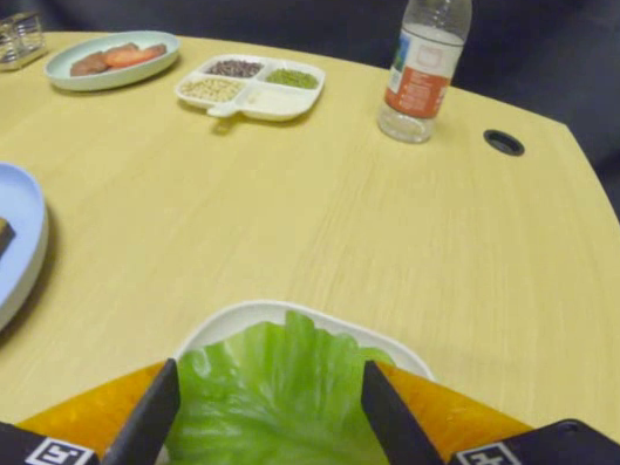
leafy greens (x, y)	column 277, row 426
front-most of point column 422, row 114, point column 175, row 192	Point column 175, row 192.
Distance (point column 312, row 150, point column 424, row 24)	18.0 centimeters.
